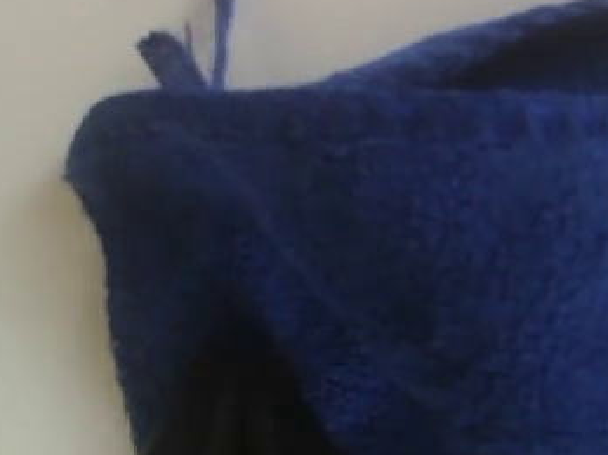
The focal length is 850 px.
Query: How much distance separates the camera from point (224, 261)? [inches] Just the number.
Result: 4.7
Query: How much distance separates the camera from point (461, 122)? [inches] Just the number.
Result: 4.8
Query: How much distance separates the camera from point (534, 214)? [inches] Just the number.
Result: 4.8
